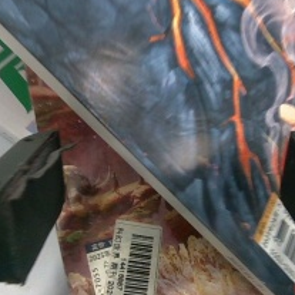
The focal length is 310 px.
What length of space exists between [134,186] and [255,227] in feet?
0.17

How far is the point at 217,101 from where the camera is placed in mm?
105

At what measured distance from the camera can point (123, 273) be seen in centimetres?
12.1

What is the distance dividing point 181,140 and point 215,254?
0.195 ft

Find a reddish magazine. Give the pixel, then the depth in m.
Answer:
(151,267), 0.123 m

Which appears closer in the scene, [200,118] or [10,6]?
[10,6]

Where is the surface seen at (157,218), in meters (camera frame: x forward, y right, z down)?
(0.131, 0.004, 0.030)

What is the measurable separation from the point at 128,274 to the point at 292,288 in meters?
0.06

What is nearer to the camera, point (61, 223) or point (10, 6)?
point (10, 6)

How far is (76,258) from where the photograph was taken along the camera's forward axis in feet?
0.39

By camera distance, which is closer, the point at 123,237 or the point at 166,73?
the point at 166,73

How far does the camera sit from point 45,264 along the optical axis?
0.457 feet

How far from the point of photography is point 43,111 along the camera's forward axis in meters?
0.14

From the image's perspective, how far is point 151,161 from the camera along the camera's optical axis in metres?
0.09

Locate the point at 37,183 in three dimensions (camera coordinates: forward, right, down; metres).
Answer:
(0.082, -0.029, 0.009)

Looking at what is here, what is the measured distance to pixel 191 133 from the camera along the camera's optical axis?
10.0cm

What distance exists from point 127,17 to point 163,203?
0.251 feet

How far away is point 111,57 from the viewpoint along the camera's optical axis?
89 mm
